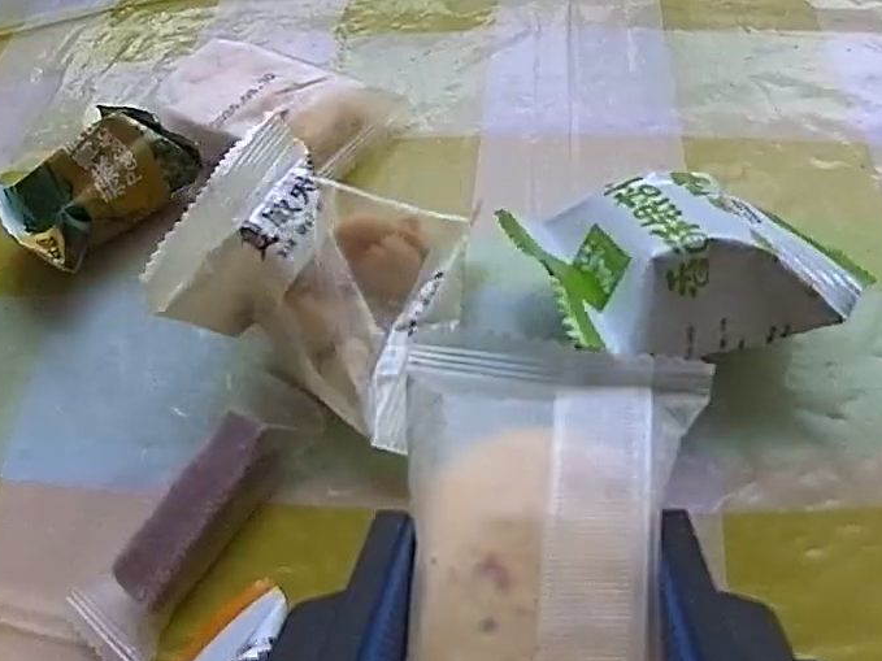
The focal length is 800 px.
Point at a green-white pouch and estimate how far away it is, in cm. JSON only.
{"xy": [677, 264], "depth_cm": 14.8}
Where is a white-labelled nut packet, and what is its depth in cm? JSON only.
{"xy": [290, 264], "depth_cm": 15.3}
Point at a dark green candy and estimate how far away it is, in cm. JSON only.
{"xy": [101, 186], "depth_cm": 19.1}
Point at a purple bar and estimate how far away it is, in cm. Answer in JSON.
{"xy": [192, 523], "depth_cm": 14.4}
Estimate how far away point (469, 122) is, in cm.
22.3
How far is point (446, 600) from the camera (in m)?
0.103
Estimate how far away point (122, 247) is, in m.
0.203
